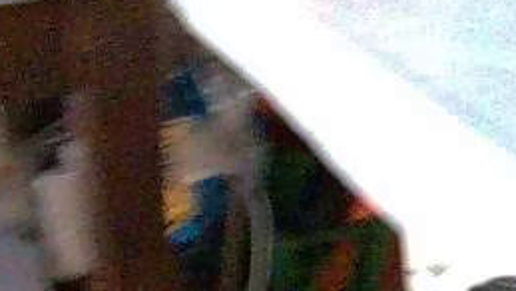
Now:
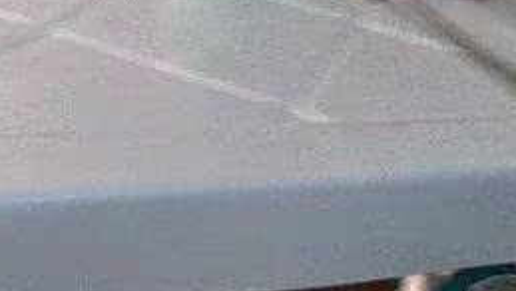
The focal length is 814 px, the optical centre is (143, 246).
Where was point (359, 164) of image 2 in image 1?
out of view
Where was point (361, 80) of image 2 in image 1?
out of view
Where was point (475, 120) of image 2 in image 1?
out of view
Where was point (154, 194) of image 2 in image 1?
out of view
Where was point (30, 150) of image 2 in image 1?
out of view
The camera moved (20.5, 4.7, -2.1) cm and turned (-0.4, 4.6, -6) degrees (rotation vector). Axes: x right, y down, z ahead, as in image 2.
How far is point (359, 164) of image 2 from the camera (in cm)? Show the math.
Match in image 1: out of view, so can't triangulate
Depth by eye ≈ 24.8 cm
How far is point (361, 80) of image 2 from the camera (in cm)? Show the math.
Match in image 1: out of view, so can't triangulate
Depth by eye ≈ 30.4 cm
